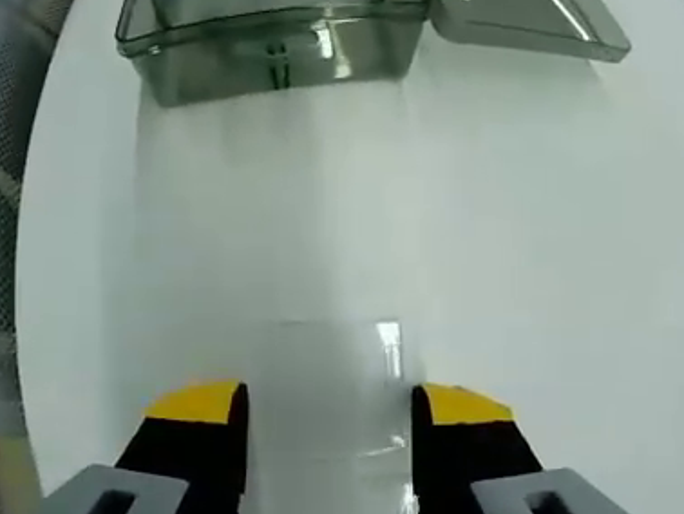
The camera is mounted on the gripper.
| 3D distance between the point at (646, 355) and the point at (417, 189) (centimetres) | 13 |
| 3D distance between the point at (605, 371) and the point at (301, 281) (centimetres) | 13 |
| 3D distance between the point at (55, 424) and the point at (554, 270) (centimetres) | 21 |
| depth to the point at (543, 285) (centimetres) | 14 |
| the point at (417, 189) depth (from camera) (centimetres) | 14 |
